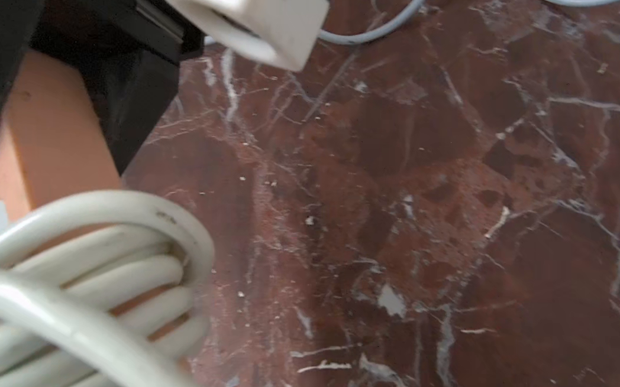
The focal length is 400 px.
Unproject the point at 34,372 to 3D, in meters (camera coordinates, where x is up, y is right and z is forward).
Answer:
(-0.030, -0.050, 0.079)

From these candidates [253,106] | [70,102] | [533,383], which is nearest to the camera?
[70,102]

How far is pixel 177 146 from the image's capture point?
0.343 m

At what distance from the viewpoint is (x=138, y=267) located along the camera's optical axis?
10.2 centimetres

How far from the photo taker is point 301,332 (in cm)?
25.7

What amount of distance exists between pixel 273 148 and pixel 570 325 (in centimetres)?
23.8

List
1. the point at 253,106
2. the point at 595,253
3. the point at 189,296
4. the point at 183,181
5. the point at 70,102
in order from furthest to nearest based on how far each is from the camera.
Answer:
the point at 253,106 → the point at 183,181 → the point at 595,253 → the point at 70,102 → the point at 189,296

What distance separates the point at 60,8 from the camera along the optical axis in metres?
0.126

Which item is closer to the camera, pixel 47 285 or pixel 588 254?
pixel 47 285

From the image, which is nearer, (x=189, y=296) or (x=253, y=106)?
(x=189, y=296)

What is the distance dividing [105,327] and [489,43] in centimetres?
36.2

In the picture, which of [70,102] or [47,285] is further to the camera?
[70,102]

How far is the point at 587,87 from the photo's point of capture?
0.304 metres

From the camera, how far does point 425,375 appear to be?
23.3 cm

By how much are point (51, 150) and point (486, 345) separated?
0.233 metres

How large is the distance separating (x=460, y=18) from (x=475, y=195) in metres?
0.179

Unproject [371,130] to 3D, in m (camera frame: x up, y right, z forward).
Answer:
(0.048, 0.051, 0.318)

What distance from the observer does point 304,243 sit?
0.931 ft

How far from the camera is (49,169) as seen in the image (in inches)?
4.59

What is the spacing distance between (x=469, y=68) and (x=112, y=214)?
0.316 meters

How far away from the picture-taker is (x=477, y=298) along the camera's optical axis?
0.809ft

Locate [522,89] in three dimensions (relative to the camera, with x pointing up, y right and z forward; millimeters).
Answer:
(81, 177, 313)

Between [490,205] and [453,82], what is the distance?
11.2 cm
